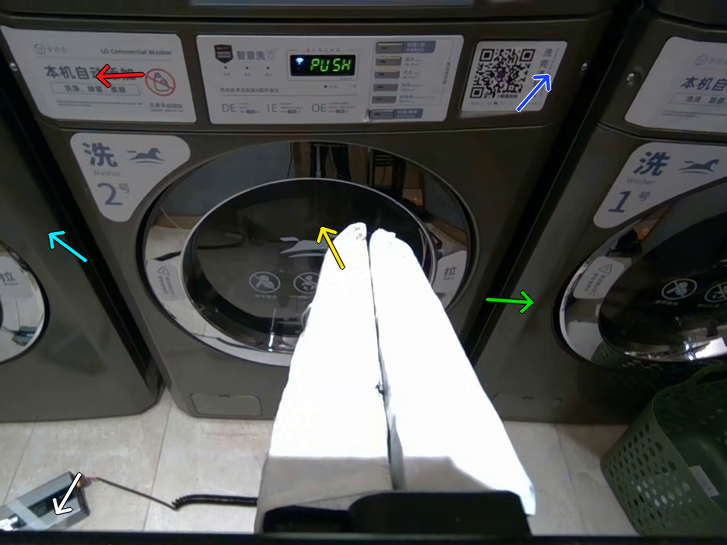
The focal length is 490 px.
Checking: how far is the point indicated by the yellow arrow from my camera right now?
29.8 in
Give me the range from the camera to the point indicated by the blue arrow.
23.4 in
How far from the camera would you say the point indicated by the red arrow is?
20.5 in
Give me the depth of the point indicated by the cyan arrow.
29.0 in
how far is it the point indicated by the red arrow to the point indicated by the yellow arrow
14.1 in
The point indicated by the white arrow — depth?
40.0 in
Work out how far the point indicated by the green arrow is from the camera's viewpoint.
36.7 in
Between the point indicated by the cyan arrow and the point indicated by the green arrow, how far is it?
32.3 in
